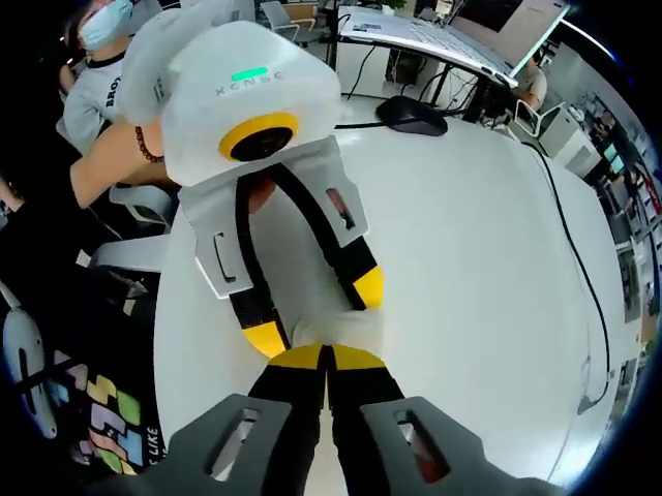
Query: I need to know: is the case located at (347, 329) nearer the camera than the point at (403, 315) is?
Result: yes
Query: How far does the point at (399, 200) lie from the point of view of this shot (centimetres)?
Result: about 19.8 centimeters
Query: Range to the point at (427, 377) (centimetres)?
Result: about 13.8 centimeters
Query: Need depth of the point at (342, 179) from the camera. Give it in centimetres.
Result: about 12.5 centimeters
